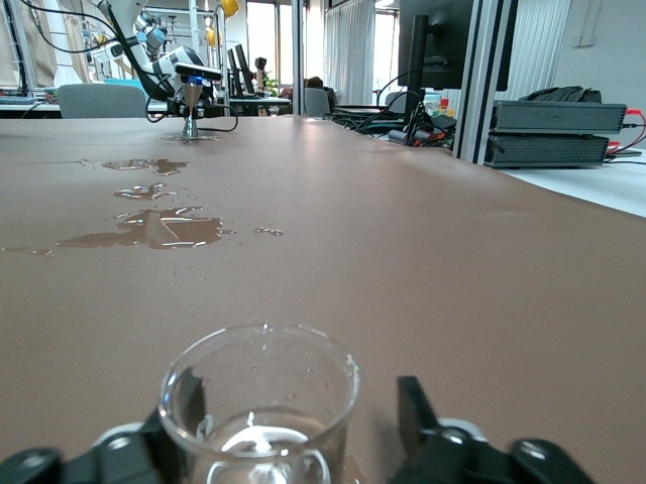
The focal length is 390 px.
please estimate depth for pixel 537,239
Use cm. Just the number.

36.7

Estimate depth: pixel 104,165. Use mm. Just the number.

637

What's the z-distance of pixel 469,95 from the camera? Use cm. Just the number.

64.3

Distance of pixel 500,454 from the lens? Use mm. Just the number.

107

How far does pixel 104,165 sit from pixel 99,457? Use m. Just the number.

0.643

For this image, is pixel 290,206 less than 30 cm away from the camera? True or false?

false

